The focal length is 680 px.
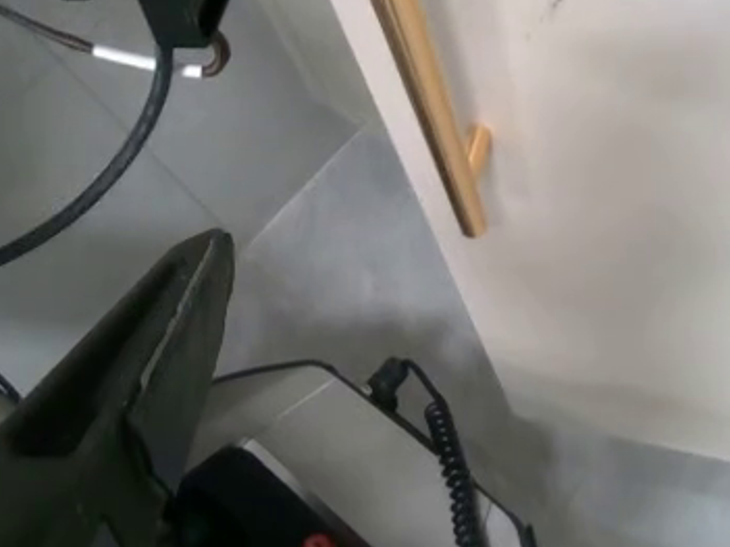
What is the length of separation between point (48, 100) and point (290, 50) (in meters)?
0.28

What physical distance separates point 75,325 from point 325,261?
1.014 ft

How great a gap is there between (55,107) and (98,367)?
674mm

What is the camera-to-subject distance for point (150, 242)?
0.86 m

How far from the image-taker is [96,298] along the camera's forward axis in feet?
2.81

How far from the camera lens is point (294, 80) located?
2.834ft

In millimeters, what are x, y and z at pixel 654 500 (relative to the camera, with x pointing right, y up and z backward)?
(298, -235, -669)

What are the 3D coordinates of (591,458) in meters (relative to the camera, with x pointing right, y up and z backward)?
(0.245, -0.200, -0.708)

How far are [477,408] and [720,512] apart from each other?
0.28 meters

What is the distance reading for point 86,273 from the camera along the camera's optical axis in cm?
82.3

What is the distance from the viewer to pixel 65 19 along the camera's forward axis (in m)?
0.66

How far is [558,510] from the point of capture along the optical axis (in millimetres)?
700

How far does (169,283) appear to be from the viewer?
109 millimetres

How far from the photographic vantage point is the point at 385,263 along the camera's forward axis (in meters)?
0.90

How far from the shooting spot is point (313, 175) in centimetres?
98.3

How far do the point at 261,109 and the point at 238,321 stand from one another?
11.15 inches

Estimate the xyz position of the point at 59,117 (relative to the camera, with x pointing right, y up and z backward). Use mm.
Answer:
(-295, 153, -701)

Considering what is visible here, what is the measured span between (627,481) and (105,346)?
27.48 inches
